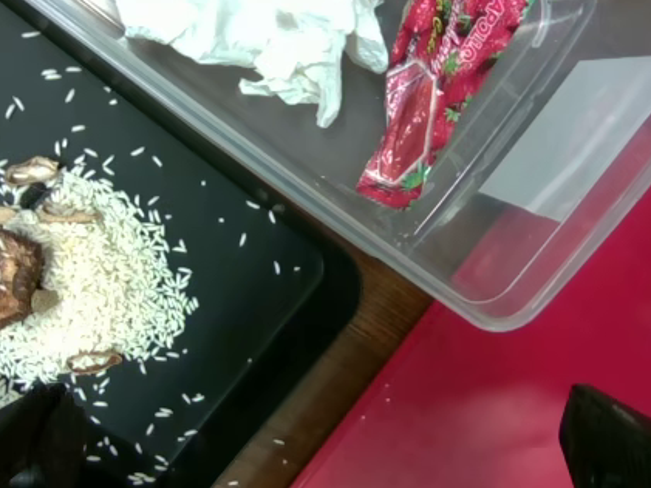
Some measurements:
> For a grab at the centre of this view, which way should the robot correct to get the red wrapper seen at x=436, y=68, right or left?
Right.
> Which side should I shove the red wrapper seen at x=436, y=68 from, right or left, so it slides out of the frame across the closer side edge?
Left.
